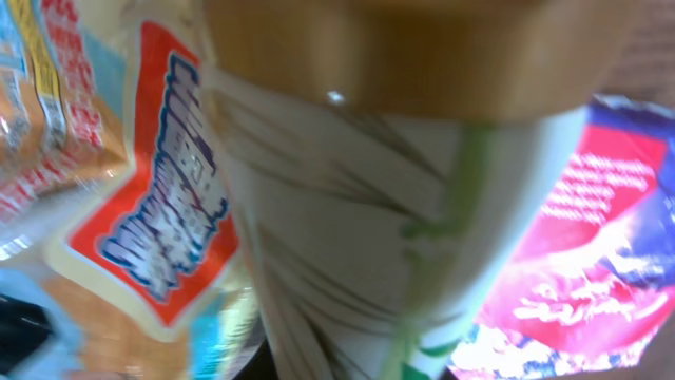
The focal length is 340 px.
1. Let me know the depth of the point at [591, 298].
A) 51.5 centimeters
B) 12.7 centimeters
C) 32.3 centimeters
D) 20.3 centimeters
B
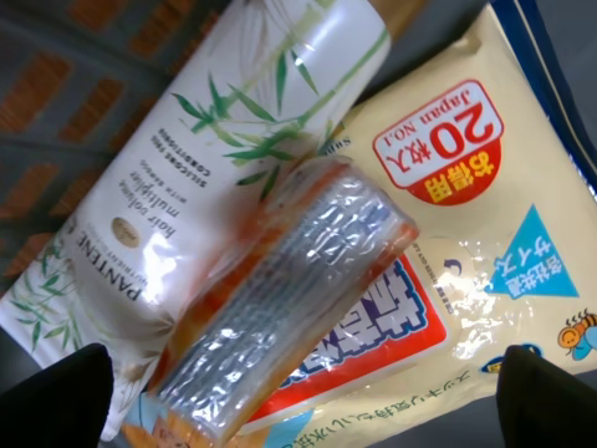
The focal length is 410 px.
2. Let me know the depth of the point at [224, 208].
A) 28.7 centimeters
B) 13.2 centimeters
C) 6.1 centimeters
B
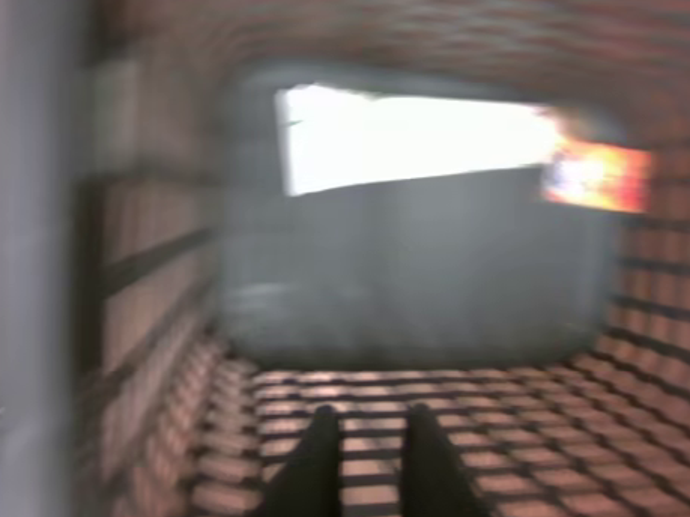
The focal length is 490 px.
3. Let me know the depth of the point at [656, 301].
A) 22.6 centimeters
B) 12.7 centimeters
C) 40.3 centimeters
C
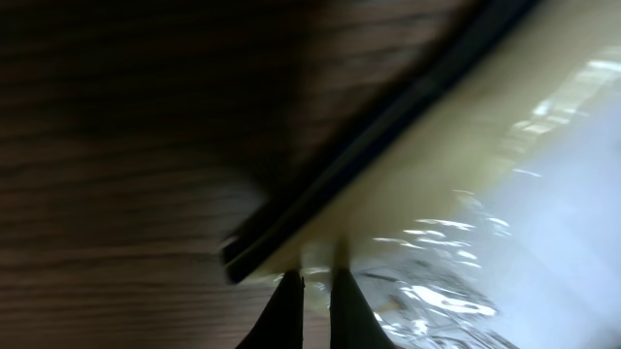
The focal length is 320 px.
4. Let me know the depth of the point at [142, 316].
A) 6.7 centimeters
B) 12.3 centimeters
B
